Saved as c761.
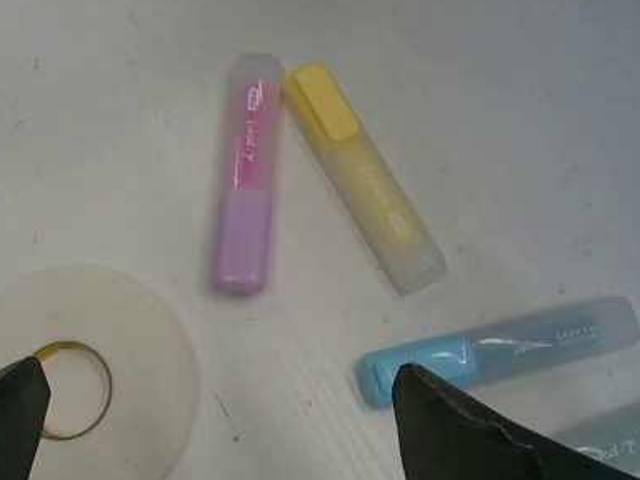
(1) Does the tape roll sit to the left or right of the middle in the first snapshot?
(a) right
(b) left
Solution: b
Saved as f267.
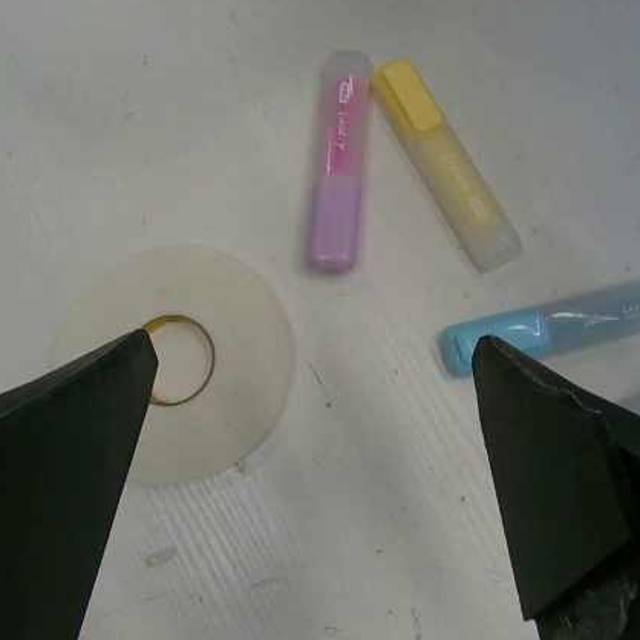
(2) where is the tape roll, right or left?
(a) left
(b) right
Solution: a
